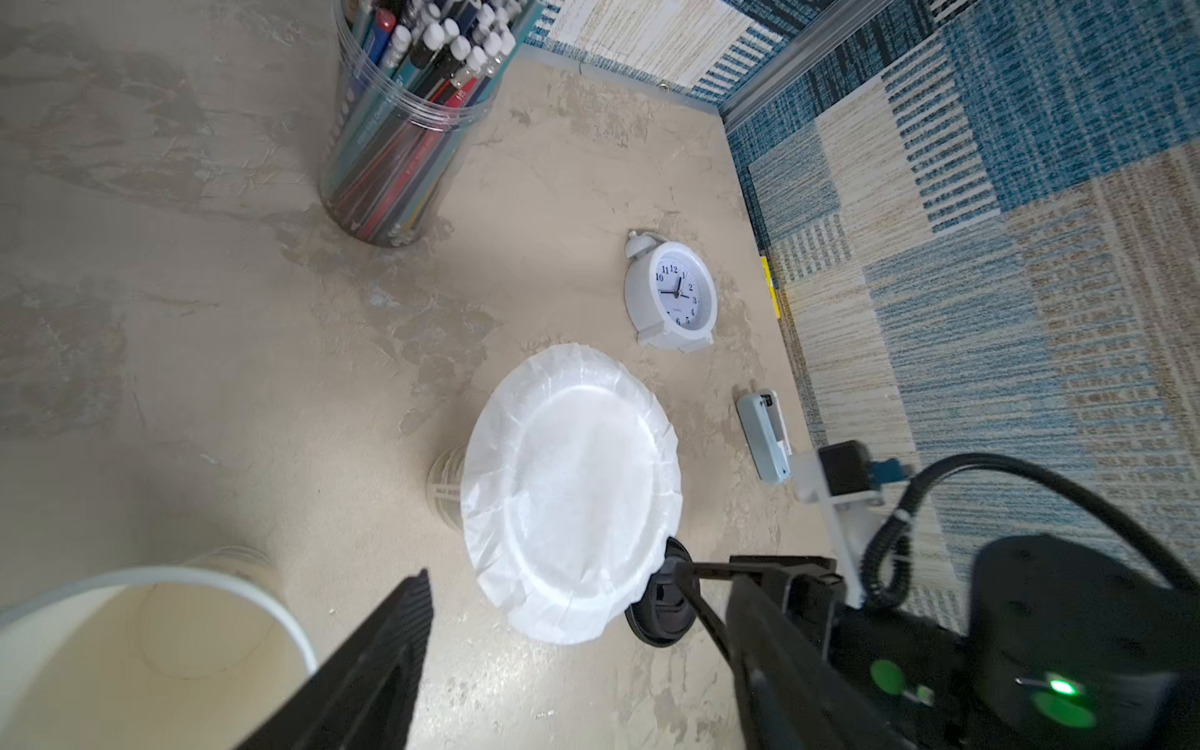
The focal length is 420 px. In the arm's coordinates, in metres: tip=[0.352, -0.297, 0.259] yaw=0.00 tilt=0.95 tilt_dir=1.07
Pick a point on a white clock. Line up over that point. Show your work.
White clock: at (669, 279)
Where the gripper would land: (385, 545)
Gap right in the picture ≈ 0.252 m
Gap up in the picture ≈ 0.247 m
Picture right, in the arm's axes = (cos(yaw), sin(yaw)) = (cos(0.00), sin(0.00)) = (1.000, 0.000)
Picture up, in the arm's axes = (-sin(yaw), cos(yaw)) = (0.000, 1.000)
Move = gap right * picture right + gap up * picture up = 0.252 * (1.000, 0.000) + 0.247 * (0.000, 1.000) = (0.252, 0.247) m
Goal = tip + move = (0.352, -0.297) + (0.252, 0.247) = (0.604, -0.050) m
Length of the move = sqrt(0.252^2 + 0.247^2) = 0.353 m
Lined up already (within 0.02 m)? 0.353 >= 0.02, so no
